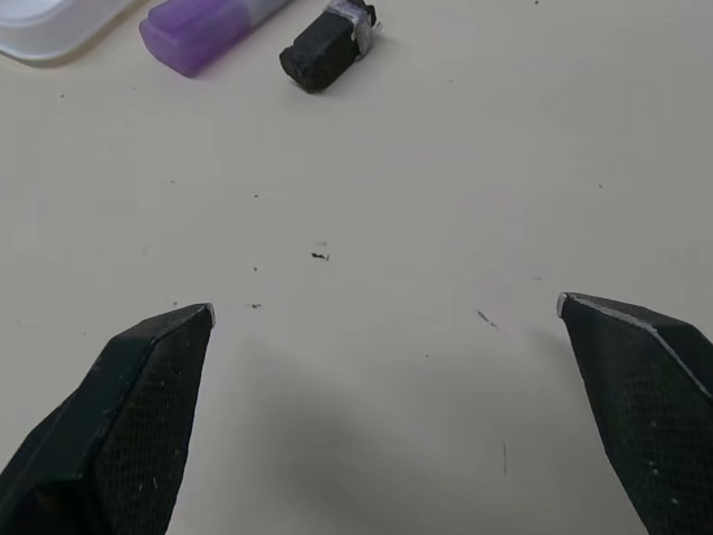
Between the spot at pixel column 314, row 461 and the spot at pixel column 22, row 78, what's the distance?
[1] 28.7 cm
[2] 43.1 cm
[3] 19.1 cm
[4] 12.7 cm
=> 3
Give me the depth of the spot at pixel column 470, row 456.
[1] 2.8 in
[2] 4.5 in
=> 2
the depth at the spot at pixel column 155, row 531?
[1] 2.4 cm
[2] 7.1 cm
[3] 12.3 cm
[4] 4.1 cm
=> 2
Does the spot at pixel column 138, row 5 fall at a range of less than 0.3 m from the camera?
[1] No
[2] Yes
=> 2
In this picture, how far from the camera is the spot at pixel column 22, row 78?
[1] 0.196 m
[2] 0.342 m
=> 1
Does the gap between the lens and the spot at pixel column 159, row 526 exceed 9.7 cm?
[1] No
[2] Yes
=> 1
